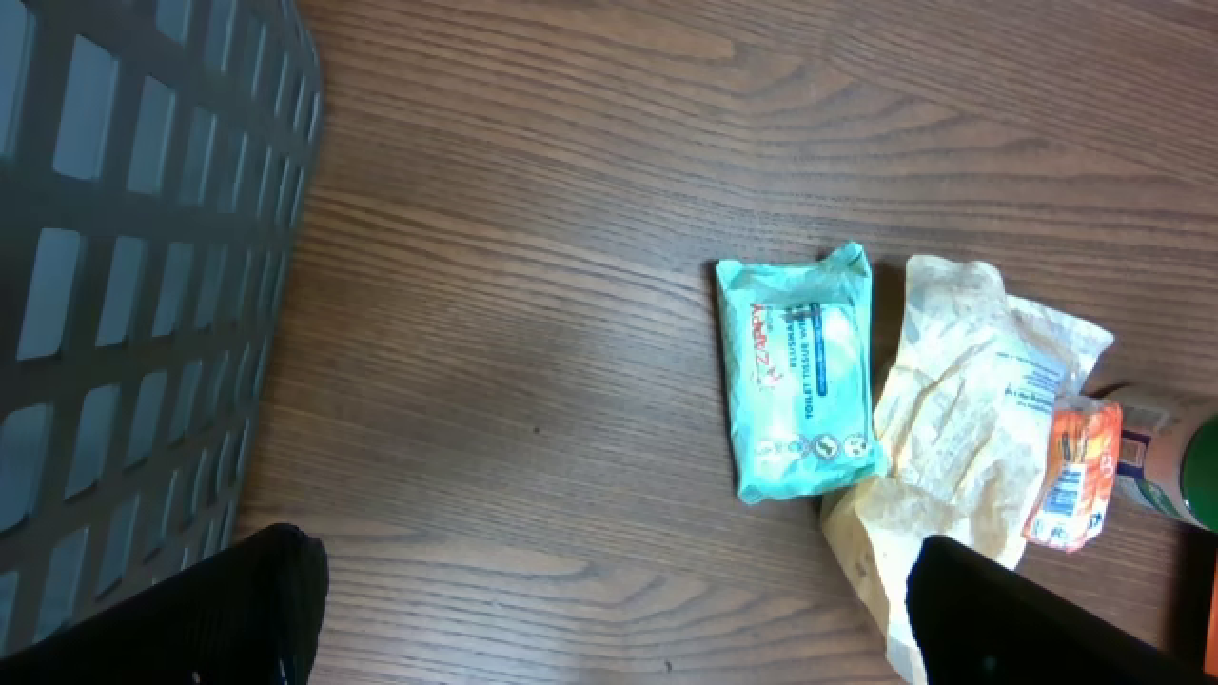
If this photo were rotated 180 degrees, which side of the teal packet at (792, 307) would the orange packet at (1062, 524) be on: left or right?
Left

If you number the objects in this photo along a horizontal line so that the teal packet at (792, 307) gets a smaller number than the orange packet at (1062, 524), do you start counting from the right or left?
Left

